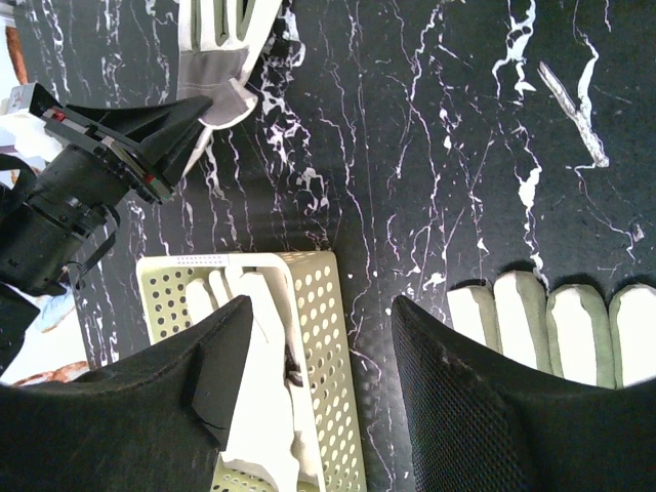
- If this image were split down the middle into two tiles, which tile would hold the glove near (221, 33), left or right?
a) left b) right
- a
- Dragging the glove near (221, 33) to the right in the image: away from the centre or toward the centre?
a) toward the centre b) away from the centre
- a
